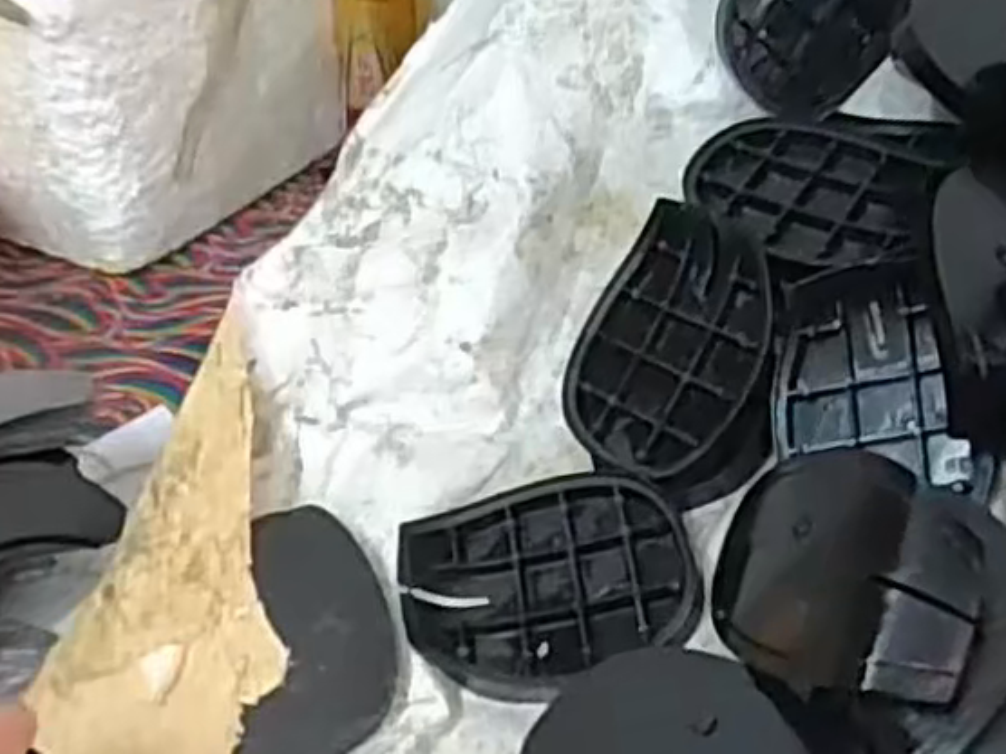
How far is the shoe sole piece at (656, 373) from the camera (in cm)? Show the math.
Opposite edges: (679, 201), (681, 510)
Physical span ≈ 13.9 cm
Span in the image = √((681 − 679)² + (510 − 201)²) = 309 px
Focal length ≈ 1180 px
Depth = focal length × physical span ÷ span in the image = 1180 × 13.9 ÷ 309 = 53.1 cm
